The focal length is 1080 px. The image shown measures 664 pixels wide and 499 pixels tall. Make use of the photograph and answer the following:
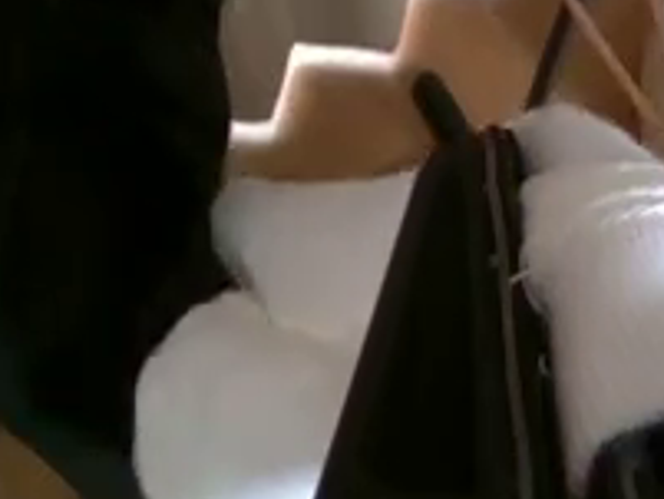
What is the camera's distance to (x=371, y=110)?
1.369 meters

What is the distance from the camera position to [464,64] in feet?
4.583

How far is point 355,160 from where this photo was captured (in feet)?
4.455

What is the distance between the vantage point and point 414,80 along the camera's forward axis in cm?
143.3
